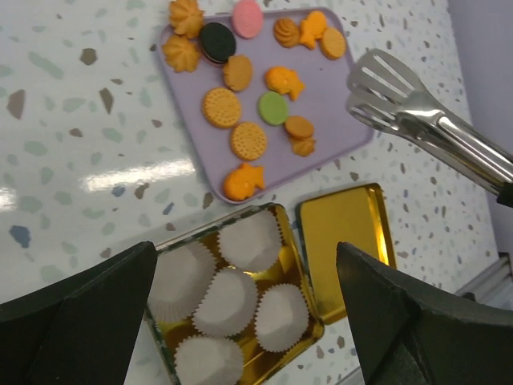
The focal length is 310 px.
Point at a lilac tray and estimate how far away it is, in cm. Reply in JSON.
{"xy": [339, 134], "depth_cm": 47.7}
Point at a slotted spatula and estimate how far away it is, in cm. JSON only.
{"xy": [390, 100], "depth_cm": 28.5}
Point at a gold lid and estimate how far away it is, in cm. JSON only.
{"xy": [349, 216], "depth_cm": 47.7}
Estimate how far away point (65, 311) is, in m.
0.078
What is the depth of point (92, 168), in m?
0.301
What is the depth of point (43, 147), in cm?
28.2
